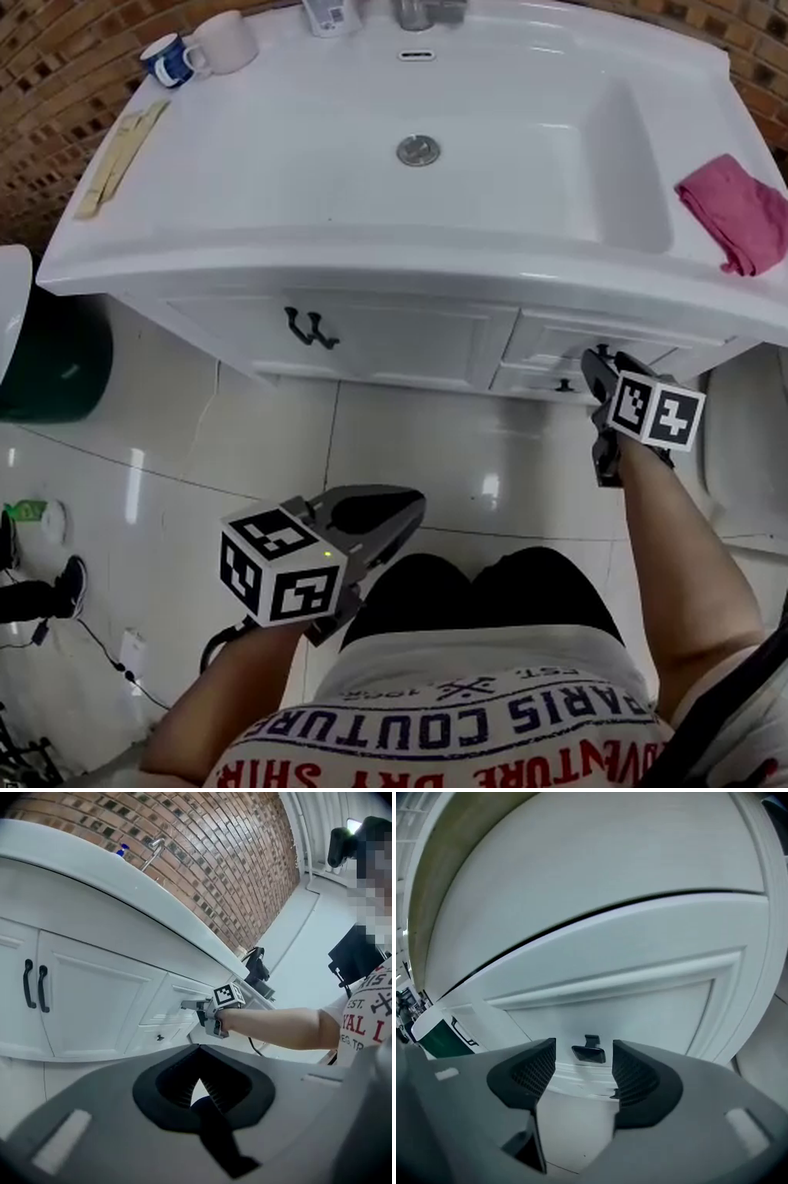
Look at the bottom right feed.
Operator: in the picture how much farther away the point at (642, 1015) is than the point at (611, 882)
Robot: 5.0 centimeters
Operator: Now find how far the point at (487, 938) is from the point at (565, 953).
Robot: 7.7 centimeters
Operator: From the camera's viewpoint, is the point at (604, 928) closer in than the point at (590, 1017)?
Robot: Yes
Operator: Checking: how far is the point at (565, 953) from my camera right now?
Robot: 7.4 centimeters
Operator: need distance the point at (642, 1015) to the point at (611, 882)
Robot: 9.8 centimeters
